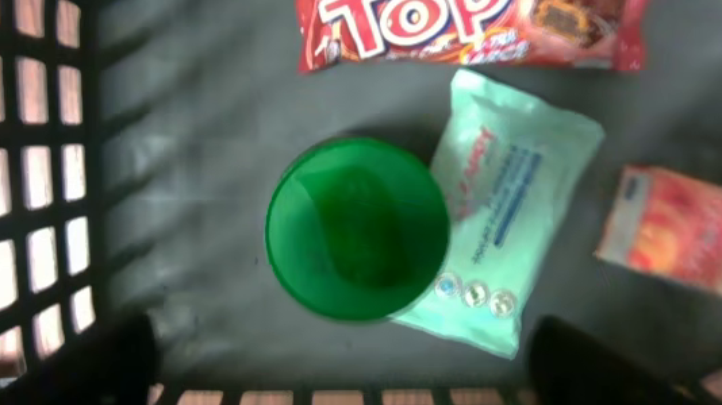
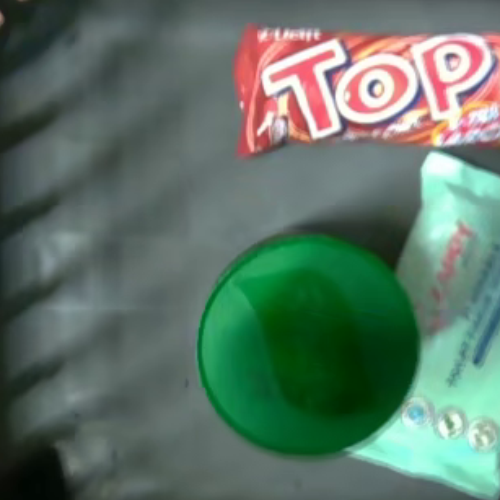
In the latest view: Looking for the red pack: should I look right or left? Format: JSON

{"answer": "right"}

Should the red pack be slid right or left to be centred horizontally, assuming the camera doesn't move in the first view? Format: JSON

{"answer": "left"}

